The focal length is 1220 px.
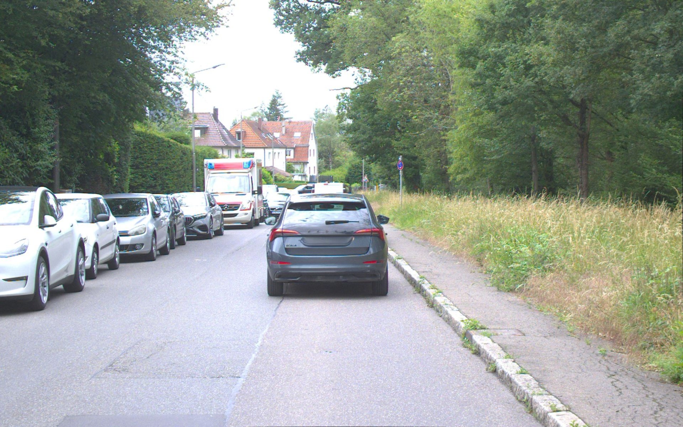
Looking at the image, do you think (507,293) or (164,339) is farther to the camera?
(507,293)

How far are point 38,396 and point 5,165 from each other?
695 inches

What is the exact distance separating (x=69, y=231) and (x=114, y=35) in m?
15.6

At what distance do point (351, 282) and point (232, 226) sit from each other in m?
25.6

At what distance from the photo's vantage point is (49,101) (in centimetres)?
2890

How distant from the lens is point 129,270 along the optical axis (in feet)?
77.2

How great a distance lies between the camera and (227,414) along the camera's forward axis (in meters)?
8.41

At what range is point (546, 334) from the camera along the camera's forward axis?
1187cm

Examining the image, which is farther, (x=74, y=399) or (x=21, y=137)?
(x=21, y=137)

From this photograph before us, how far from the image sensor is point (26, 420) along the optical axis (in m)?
8.05

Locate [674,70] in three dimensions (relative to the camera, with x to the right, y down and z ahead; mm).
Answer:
(6044, -2486, 21947)

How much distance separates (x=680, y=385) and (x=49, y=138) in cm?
2256

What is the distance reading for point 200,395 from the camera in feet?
30.1

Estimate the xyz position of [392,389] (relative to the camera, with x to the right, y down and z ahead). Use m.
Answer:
(0.41, 1.37, 9.33)

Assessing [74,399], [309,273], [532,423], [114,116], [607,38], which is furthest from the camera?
[114,116]

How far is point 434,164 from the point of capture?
77064 mm

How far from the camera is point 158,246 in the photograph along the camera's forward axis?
25.8 m

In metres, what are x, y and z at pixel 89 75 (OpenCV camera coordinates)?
(-6.97, -3.69, 33.98)

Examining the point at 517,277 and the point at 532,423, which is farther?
the point at 517,277

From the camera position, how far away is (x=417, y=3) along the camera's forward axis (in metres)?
64.3

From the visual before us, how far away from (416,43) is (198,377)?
47.9 m

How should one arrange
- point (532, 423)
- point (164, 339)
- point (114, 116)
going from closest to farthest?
point (532, 423) → point (164, 339) → point (114, 116)

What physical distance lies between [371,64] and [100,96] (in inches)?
1364
